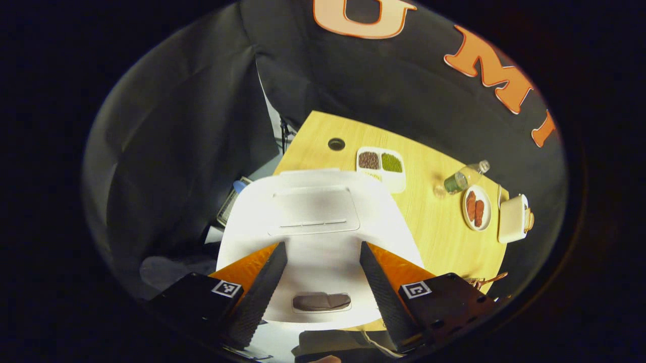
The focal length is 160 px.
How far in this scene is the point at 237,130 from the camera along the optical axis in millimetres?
663

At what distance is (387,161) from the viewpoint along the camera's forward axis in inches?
19.24

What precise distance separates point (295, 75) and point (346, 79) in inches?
9.25

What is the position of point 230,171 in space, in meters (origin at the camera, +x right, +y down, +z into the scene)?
(-0.496, -0.072, 0.758)

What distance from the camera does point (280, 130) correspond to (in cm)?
105.1

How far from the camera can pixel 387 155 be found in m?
0.50

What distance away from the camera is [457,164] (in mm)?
508

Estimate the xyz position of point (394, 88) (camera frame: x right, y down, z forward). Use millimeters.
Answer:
(239, -359, 413)

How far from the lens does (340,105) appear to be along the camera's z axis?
24.08 inches

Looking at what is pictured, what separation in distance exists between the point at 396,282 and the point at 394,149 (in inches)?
20.69

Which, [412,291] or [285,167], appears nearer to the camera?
[412,291]

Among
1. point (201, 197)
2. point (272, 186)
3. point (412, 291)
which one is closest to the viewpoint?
point (412, 291)

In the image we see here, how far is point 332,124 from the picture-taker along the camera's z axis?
0.56 meters

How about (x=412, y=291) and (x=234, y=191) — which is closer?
(x=412, y=291)

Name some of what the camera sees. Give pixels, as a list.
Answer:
- white rice cooker [323,222]

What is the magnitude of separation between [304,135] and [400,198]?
0.40 meters

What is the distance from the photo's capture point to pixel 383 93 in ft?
1.49

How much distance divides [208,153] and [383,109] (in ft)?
2.37
